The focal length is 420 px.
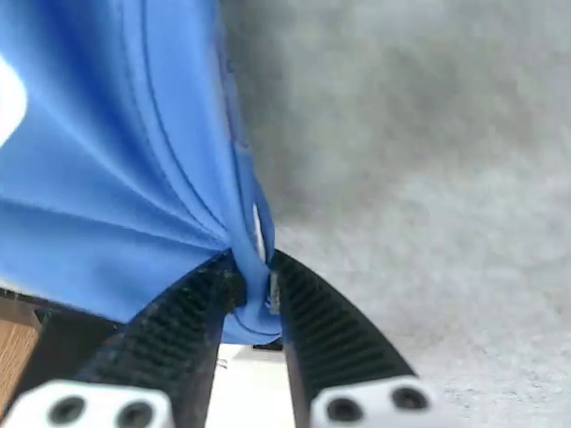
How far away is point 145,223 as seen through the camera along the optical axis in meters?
0.155

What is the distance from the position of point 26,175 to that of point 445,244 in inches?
6.56

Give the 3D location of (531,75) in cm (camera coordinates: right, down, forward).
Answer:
(6.9, -3.9, 11.9)

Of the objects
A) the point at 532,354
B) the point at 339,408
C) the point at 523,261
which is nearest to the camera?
the point at 339,408

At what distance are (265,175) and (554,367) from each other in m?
0.246

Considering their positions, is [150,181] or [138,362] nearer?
[138,362]

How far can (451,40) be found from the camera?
0.112 meters

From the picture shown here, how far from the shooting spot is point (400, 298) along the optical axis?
0.219 metres

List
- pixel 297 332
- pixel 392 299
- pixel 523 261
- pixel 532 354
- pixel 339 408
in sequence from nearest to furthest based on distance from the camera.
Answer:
pixel 339 408 → pixel 297 332 → pixel 523 261 → pixel 392 299 → pixel 532 354

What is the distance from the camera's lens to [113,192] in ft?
0.484

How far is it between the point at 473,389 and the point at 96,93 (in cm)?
31.7

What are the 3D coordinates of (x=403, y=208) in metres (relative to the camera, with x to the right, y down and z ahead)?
(0.046, -0.002, 0.165)

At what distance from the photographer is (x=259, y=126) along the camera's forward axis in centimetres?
13.7

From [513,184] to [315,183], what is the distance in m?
0.071

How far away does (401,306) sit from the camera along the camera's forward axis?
0.737 feet

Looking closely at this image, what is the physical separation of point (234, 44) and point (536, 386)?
1.042 ft

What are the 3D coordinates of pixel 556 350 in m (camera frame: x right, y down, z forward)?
(0.164, 0.083, 0.256)

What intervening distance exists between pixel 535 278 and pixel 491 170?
81 millimetres

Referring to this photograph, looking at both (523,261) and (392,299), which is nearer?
(523,261)

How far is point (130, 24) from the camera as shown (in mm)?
105

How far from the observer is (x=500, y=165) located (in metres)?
0.145

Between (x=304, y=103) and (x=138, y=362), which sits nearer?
(x=138, y=362)

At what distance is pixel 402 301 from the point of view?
8.68 inches
